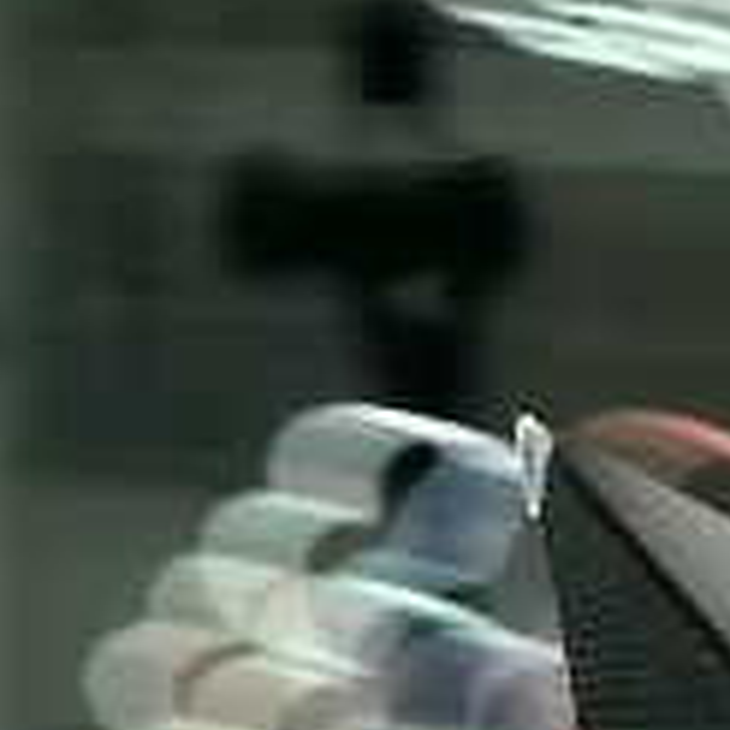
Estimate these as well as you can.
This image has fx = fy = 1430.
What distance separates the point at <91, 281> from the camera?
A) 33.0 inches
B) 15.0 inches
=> B
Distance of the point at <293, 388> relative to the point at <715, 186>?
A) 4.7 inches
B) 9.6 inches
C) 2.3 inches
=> A
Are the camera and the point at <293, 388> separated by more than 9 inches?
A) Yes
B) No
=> A
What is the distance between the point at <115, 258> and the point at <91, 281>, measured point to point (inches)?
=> 0.4 inches
